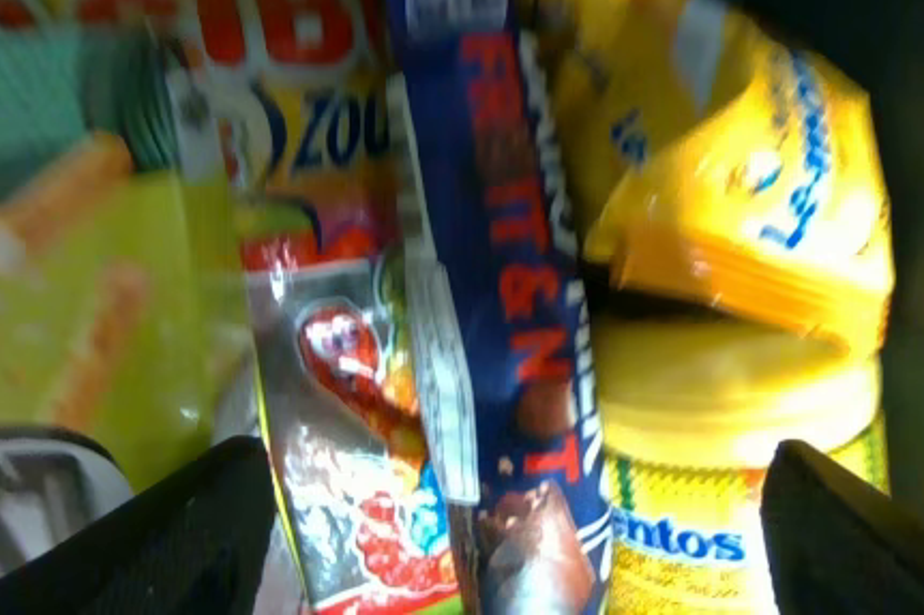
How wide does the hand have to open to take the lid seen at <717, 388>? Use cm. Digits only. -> 2
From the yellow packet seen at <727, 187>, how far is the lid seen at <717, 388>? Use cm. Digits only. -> 3
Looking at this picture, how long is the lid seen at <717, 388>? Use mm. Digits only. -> 47
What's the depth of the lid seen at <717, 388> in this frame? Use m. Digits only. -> 0.11
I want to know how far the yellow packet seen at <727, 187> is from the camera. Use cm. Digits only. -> 11
